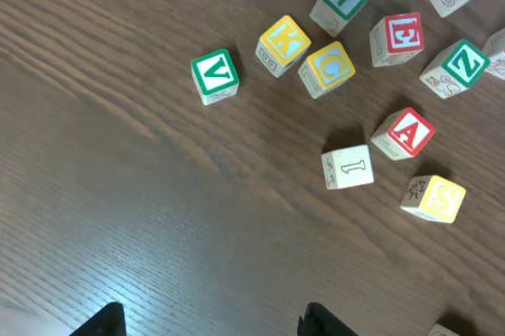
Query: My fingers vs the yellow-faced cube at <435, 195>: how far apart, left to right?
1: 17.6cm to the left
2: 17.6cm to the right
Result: 2
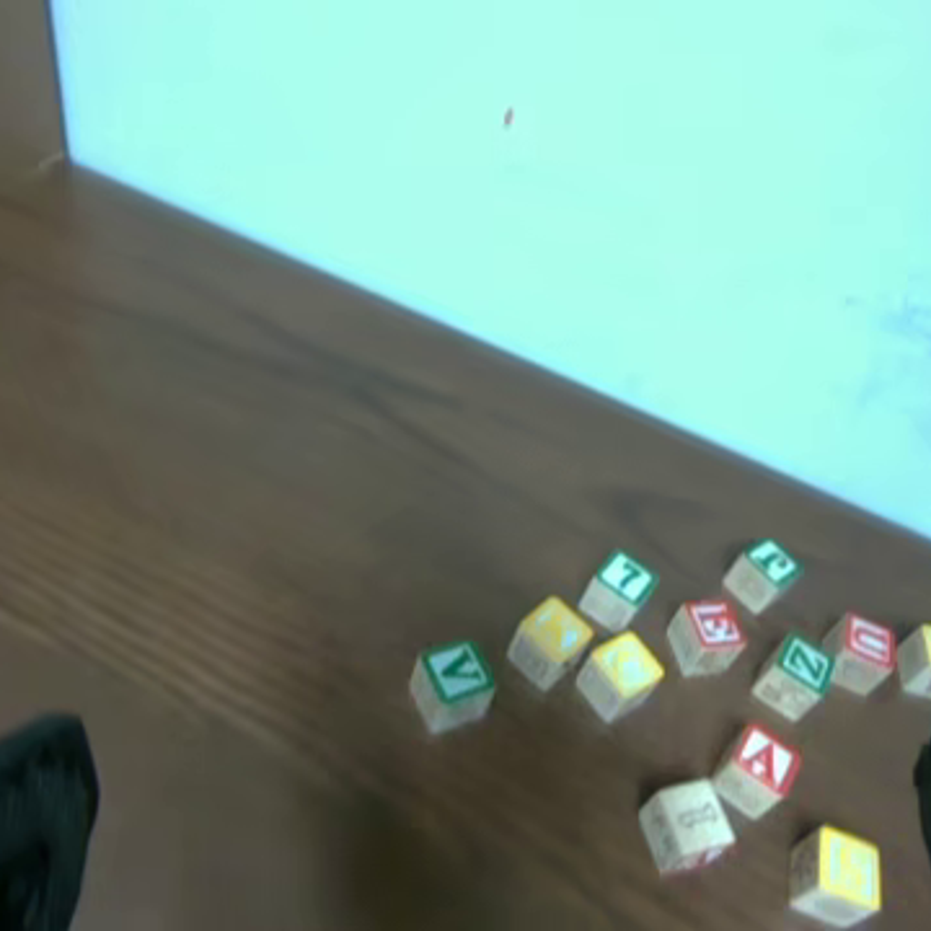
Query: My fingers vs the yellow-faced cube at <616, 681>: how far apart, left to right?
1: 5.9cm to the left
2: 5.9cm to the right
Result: 2
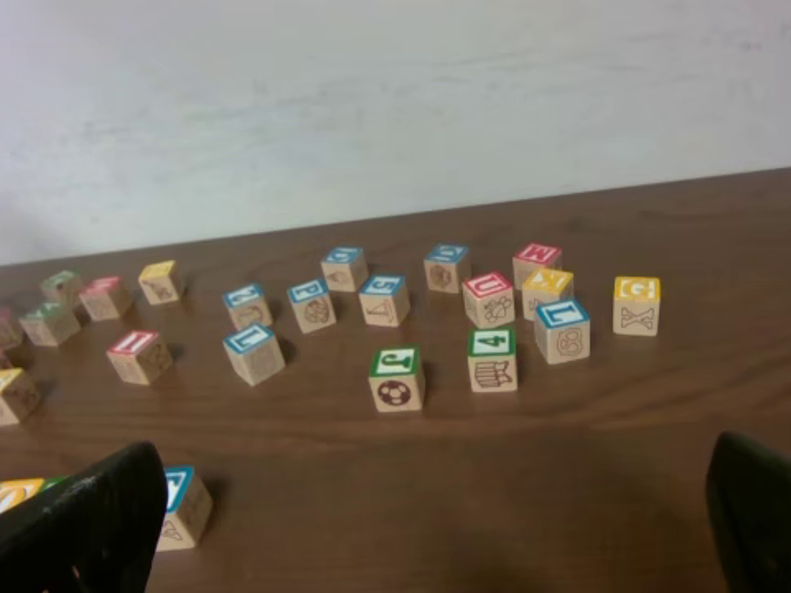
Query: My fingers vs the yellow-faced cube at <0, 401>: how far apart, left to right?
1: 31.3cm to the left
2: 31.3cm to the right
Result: 1
